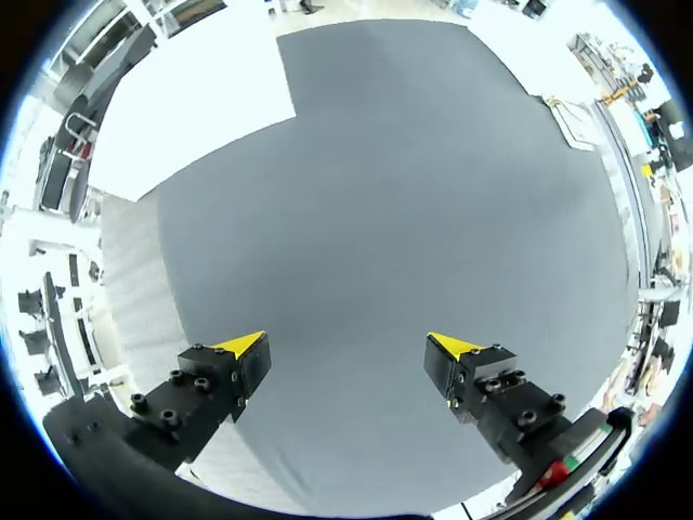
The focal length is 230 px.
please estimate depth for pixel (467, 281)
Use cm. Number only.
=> 30.8
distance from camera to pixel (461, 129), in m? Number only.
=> 0.326
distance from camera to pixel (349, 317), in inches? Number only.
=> 12.0
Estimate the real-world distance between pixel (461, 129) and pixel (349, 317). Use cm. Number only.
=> 37.3
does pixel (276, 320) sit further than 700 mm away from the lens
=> no
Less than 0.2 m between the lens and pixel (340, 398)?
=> no
